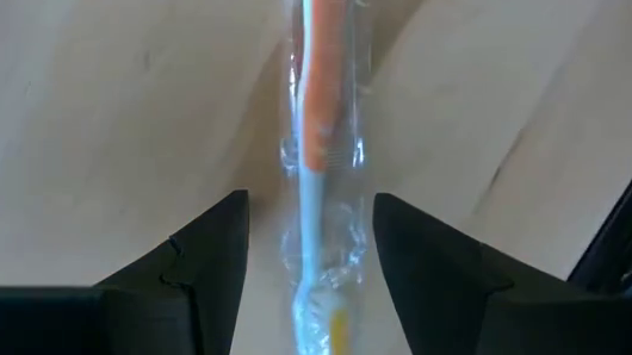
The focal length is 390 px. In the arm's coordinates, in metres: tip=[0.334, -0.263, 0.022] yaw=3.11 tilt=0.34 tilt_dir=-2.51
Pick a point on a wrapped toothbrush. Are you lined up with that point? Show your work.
Wrapped toothbrush: pixel (320, 107)
Going straight down, the gripper lands at: (298, 203)
Gap right in the picture ≈ 0.005 m
Gap up in the picture ≈ 0.029 m
Picture right, in the arm's axes = (cos(yaw), sin(yaw)) = (cos(3.11), sin(3.11)) = (-1.000, 0.032)
Picture up, in the arm's axes = (-sin(yaw), cos(yaw)) = (-0.032, -1.000)
Move = gap right · picture right + gap up · picture up = 0.005 · (-1.000, 0.032) + 0.029 · (-0.032, -1.000) = (-0.006, -0.029) m
Target = tip + move = (0.334, -0.263) + (-0.006, -0.029) = (0.328, -0.292) m
Distance to move = √((-0.006)² + (-0.029)²) = 0.030 m
Lined up (within 0.02 m)? 0.030 ≥ 0.02, so no
